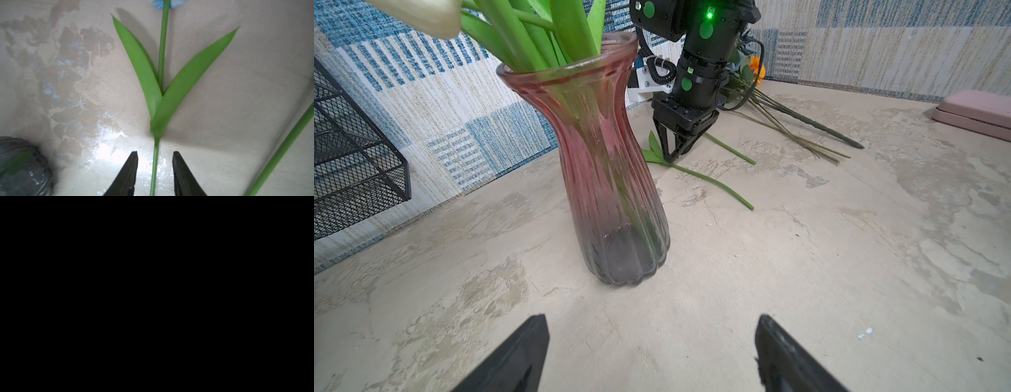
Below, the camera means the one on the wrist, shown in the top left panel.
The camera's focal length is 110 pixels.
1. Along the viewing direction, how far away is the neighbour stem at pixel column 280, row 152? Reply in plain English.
Maybe 10.2 cm.
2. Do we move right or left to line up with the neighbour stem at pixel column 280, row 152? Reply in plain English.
I'm going with right.
